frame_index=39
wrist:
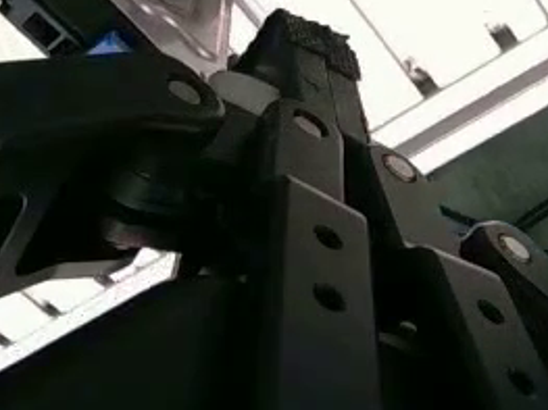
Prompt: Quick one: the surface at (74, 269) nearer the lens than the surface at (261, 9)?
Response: yes

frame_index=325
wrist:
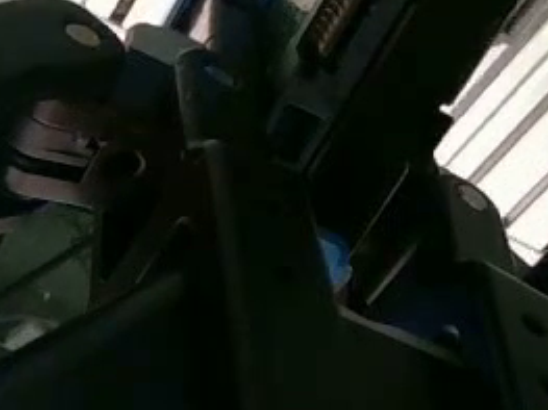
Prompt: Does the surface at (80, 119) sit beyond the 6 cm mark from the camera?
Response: yes

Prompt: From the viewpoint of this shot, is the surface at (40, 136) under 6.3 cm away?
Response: no

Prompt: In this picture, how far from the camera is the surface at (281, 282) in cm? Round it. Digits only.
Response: 8

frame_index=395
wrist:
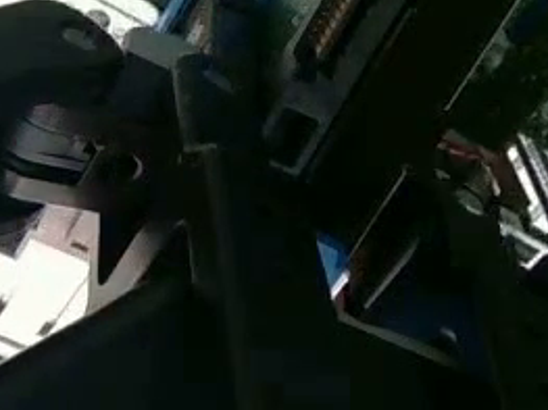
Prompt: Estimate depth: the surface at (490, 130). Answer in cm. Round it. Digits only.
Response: 44

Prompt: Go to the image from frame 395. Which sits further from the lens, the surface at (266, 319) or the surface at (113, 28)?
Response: surface at (113, 28)

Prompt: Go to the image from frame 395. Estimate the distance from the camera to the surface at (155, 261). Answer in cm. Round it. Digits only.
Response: 10

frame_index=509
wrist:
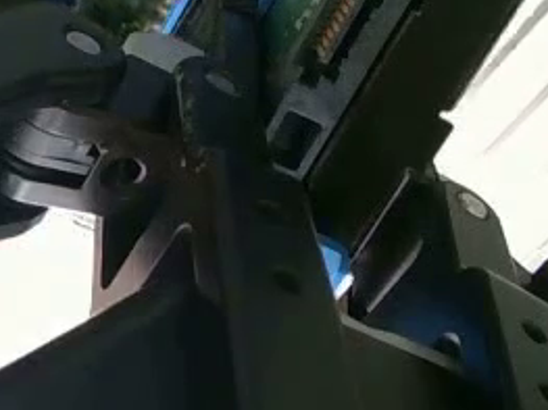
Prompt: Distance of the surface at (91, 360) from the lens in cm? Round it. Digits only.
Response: 7

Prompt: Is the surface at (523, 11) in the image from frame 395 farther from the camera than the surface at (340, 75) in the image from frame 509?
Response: yes

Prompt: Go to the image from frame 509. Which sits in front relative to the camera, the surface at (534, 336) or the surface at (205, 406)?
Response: surface at (205, 406)

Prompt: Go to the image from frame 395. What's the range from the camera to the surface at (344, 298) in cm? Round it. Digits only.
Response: 13

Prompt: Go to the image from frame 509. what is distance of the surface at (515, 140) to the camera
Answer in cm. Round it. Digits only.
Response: 52

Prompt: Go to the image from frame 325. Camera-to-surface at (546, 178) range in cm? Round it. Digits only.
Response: 53

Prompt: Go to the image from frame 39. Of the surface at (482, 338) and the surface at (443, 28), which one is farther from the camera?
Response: surface at (443, 28)

